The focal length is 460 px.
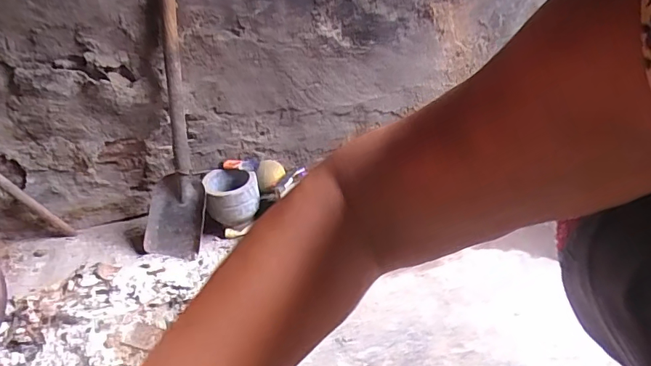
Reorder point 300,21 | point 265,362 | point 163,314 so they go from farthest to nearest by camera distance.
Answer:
1. point 300,21
2. point 163,314
3. point 265,362

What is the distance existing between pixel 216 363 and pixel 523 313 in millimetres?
600

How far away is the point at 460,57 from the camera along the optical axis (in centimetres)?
96.3

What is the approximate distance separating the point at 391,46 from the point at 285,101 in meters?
0.23

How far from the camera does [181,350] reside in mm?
253

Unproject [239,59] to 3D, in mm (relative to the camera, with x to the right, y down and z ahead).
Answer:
(-158, -228, 853)

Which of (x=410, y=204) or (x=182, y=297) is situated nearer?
(x=410, y=204)

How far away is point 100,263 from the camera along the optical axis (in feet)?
2.91

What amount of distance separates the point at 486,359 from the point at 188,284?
1.651ft

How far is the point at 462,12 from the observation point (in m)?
0.92

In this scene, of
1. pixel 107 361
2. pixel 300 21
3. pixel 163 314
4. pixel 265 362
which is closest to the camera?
pixel 265 362

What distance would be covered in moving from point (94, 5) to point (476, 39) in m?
0.71

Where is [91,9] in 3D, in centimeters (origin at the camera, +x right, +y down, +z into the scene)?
(-37.4, -27.6, 73.9)

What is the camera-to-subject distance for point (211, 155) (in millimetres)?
943

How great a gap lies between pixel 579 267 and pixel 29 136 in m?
0.89

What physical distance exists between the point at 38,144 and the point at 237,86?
1.235ft

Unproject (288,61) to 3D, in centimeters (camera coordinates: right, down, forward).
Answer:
(-7.1, -23.0, 87.7)

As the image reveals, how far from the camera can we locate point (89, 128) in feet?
2.79

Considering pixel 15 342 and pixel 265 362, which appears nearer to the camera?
pixel 265 362

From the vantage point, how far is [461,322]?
709 millimetres

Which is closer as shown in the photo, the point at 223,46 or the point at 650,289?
the point at 650,289

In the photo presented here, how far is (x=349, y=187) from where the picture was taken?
293mm

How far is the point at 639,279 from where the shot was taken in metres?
0.27
